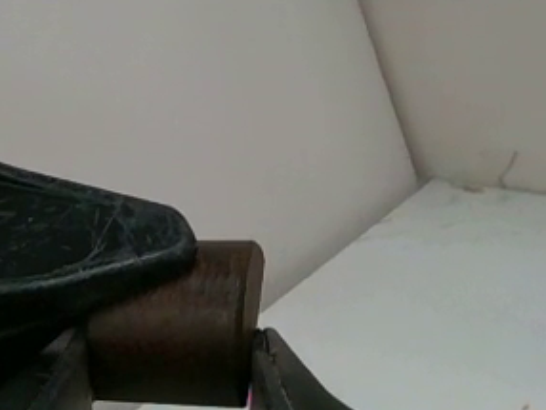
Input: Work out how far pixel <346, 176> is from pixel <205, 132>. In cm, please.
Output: 18.2 centimeters.
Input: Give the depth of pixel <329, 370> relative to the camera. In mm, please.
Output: 617 millimeters.
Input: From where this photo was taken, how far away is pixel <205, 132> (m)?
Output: 0.695 meters.
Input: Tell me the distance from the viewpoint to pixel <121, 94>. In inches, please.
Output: 25.2 inches.
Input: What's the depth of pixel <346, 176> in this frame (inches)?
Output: 31.8 inches.
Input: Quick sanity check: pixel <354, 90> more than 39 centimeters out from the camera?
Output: Yep.
